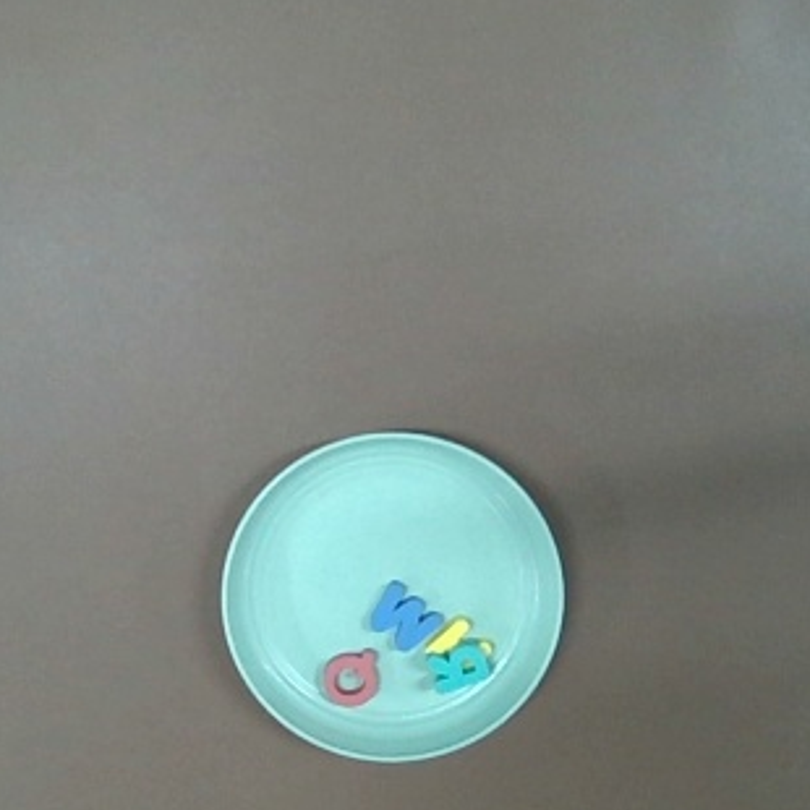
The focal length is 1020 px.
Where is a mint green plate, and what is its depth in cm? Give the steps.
Position in the image: (380, 508)
Edge pixels: (223, 598), (563, 598)
Size in the image = 563 − 223 = 340 px
Actual size ≈ 19.9 cm
Depth = focal length × actual size / size in the image = 1020 × 19.9 / 340 = 59.7 cm
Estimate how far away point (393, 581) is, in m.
0.61
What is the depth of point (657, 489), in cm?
60.5
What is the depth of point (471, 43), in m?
0.56
